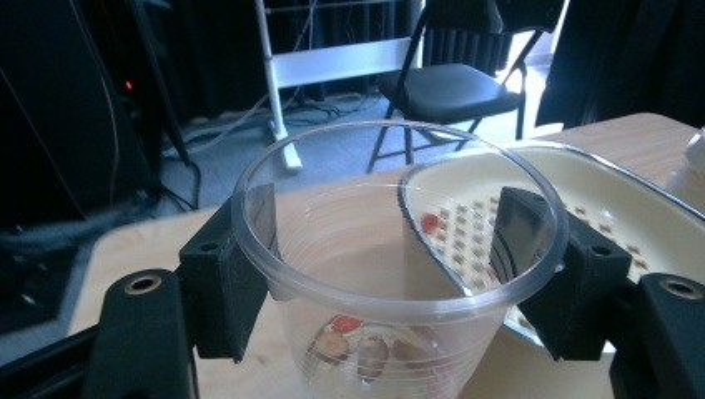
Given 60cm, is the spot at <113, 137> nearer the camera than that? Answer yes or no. No.
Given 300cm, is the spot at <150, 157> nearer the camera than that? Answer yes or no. Yes.
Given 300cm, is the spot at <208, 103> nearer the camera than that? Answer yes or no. Yes.
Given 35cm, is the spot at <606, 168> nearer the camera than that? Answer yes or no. Yes.
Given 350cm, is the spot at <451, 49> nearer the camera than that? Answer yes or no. Yes.
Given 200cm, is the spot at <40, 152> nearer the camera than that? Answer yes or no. Yes.
